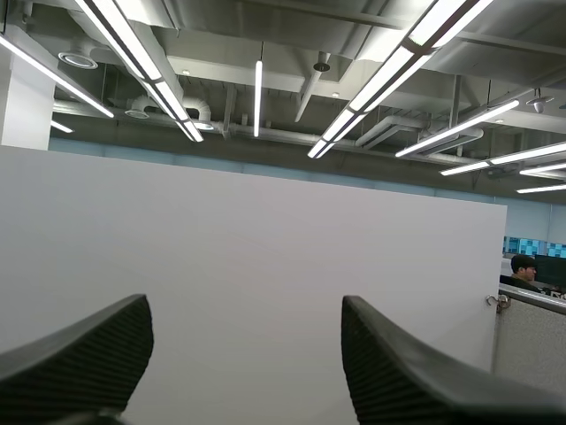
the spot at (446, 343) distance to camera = 54 centimeters
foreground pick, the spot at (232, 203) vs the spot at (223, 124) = the spot at (232, 203)
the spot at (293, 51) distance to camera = 362 centimeters
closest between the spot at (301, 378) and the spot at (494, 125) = the spot at (301, 378)
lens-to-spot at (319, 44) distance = 231 centimeters
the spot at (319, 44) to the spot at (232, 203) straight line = 216 centimeters
